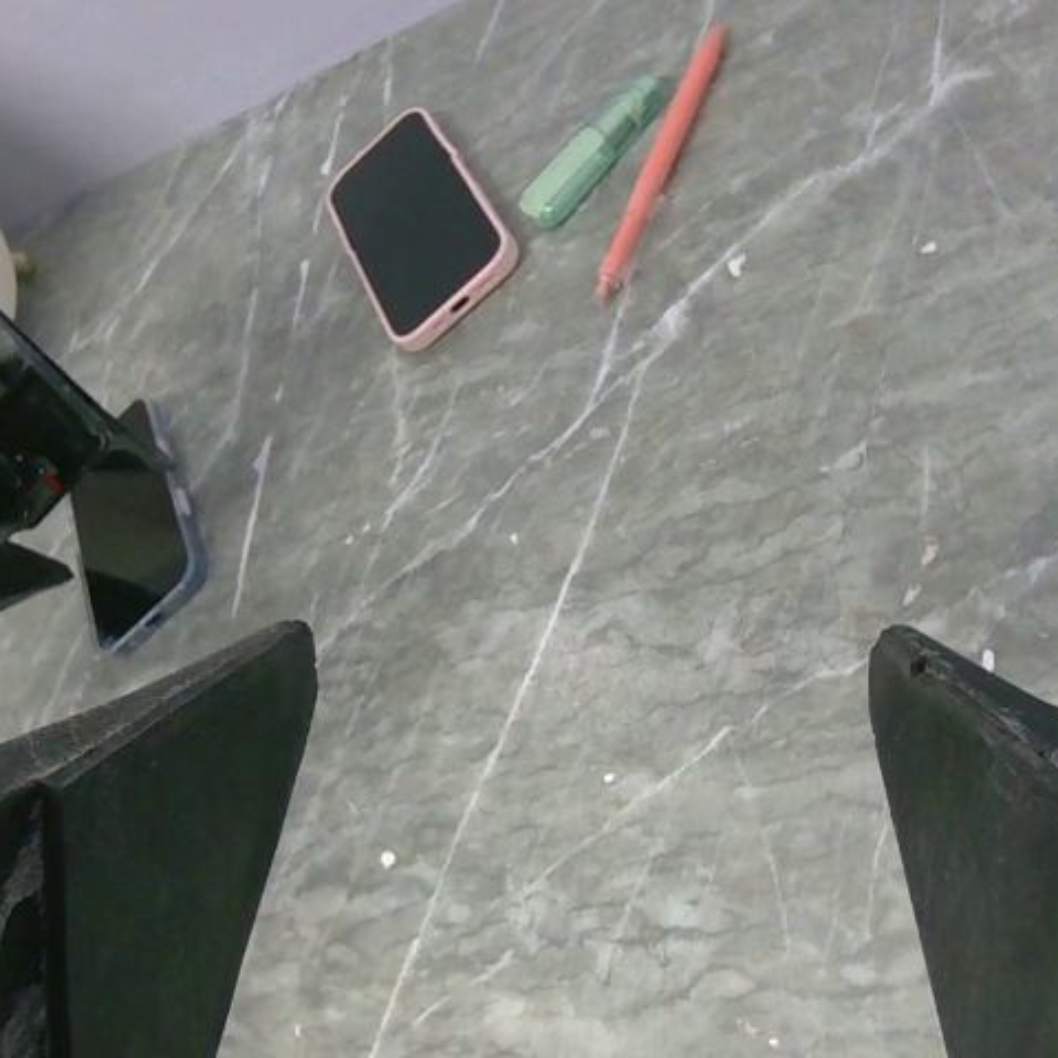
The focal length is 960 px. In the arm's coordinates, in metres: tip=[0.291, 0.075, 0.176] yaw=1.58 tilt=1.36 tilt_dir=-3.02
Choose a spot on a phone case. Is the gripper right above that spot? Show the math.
Phone case: at (490, 276)
Where the gripper would land: (891, 811)
Error right in the picture ≈ -0.150 m
Error up in the picture ≈ 0.249 m
Picture right, in the arm's axes = (cos(yaw), sin(yaw)) = (cos(1.58), sin(1.58)) = (-0.009, 1.000)
Picture up, in the arm's axes = (-sin(yaw), cos(yaw)) = (-1.000, -0.009)
Move = error right × picture right + error up × picture up = -0.150 × (-0.009, 1.000) + 0.249 × (-1.000, -0.009) = (-0.248, -0.152) m
Goal = tip + move = (0.291, 0.075) + (-0.248, -0.152) = (0.043, -0.077) m
Length of the move = √((-0.248)² + (-0.152)²) = 0.291 m
Lined up (within 0.02 m)? 0.291 ≥ 0.02, so no
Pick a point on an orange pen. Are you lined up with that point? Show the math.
Orange pen: at (697, 78)
Where the gripper would land: (891, 811)
Error right in the picture ≈ -0.041 m
Error up in the picture ≈ 0.316 m
Picture right, in the arm's axes = (cos(yaw), sin(yaw)) = (cos(1.58), sin(1.58)) = (-0.009, 1.000)
Picture up, in the arm's axes = (-sin(yaw), cos(yaw)) = (-1.000, -0.009)
Move = error right × picture right + error up × picture up = -0.041 × (-0.009, 1.000) + 0.316 × (-1.000, -0.009) = (-0.316, -0.044) m
Goal = tip + move = (0.291, 0.075) + (-0.316, -0.044) = (-0.025, 0.031) m
Length of the move = √((-0.316)² + (-0.044)²) = 0.319 m
Lined up (within 0.02 m)? 0.319 ≥ 0.02, so no
